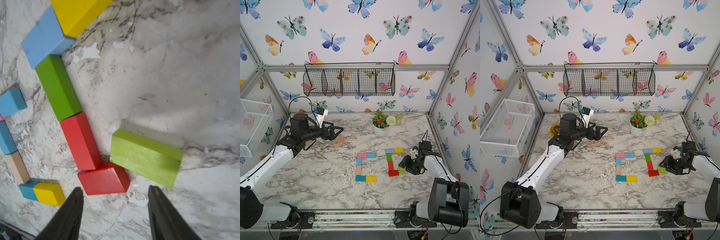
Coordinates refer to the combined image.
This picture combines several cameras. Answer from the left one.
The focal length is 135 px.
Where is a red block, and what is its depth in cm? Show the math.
Location: (81, 141)
Opposite edges: (71, 116), (92, 170)
Apparent size = sqrt((92 - 71)**2 + (170 - 116)**2) = 58 px
Real size ~ 6.0 cm
Distance = focal length * real size / apparent size = 135 * 6.0 / 58 = 14.0 cm
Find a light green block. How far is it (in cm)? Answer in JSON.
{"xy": [145, 157], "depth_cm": 11.5}
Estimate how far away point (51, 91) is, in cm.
14.6
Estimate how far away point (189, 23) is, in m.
0.088
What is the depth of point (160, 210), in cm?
7.6
